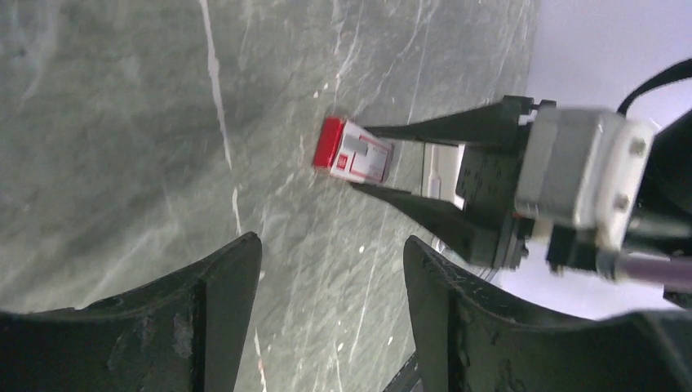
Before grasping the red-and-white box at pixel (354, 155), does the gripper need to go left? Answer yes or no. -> no
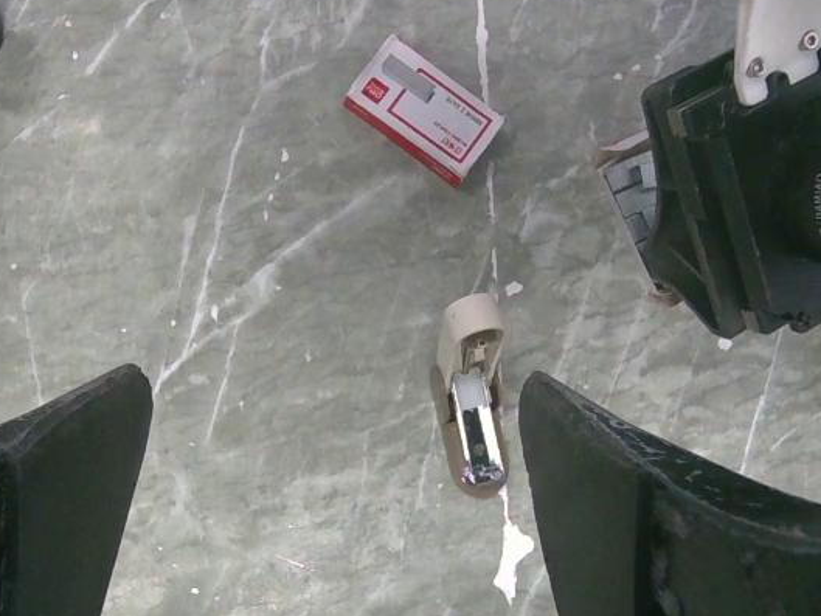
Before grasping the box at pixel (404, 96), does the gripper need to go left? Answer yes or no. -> no
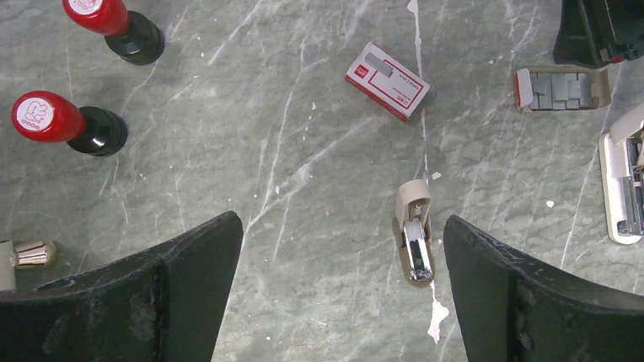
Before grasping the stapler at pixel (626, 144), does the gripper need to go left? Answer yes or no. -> no
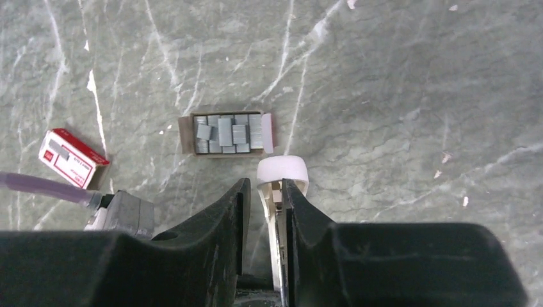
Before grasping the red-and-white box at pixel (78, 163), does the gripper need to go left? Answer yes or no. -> yes
